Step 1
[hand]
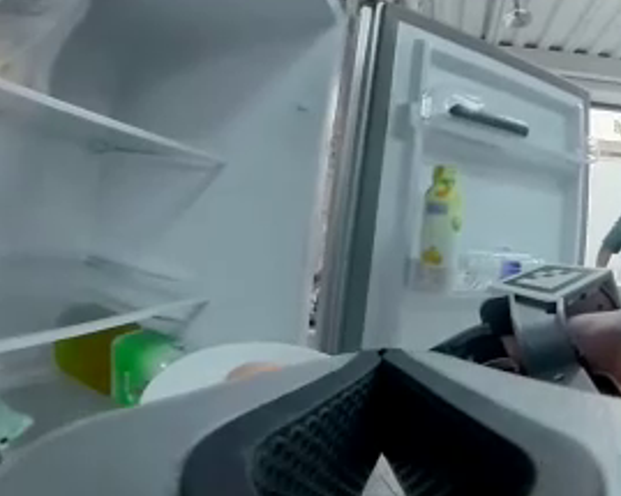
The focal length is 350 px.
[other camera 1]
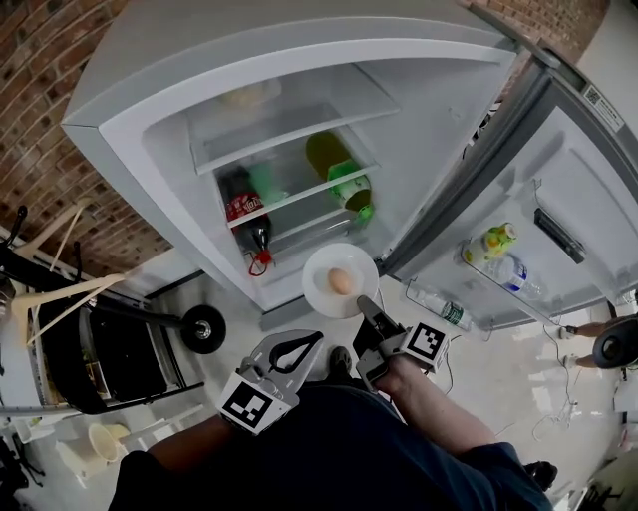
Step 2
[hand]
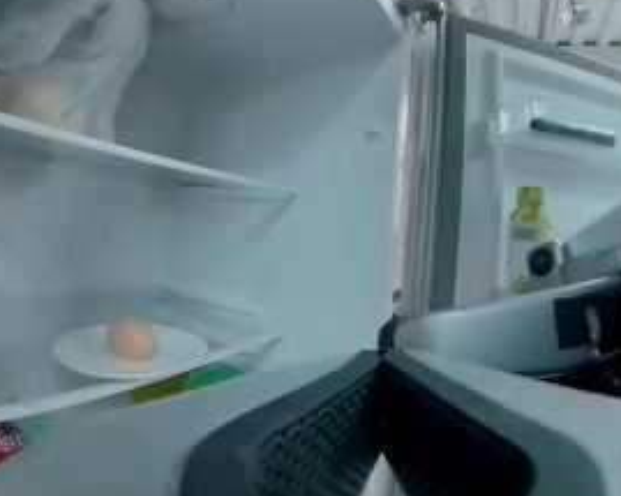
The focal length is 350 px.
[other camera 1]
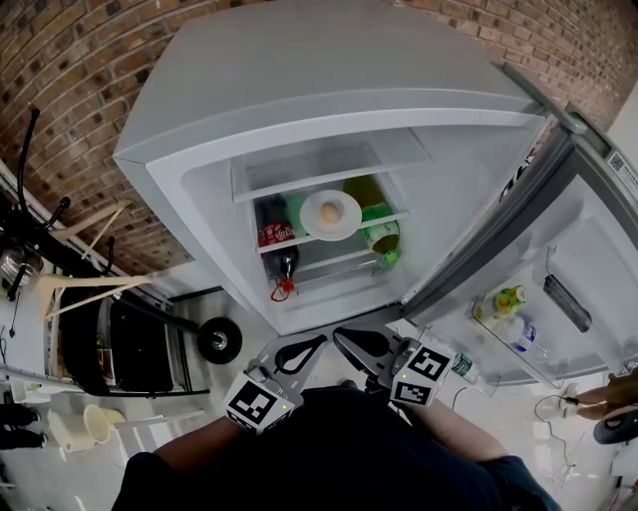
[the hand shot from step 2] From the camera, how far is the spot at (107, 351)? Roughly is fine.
Approximately 0.36 meters.

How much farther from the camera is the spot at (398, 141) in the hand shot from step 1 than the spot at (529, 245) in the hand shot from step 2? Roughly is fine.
0.10 meters.

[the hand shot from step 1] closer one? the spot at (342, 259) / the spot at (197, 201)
The spot at (342, 259).

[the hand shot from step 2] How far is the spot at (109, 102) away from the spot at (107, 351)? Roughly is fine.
Approximately 0.27 meters.

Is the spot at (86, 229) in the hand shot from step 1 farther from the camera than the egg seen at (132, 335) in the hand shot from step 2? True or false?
True.

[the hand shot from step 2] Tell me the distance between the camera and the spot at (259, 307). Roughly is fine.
Approximately 0.53 meters.

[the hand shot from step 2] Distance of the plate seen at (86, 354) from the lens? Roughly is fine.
Approximately 0.34 meters.

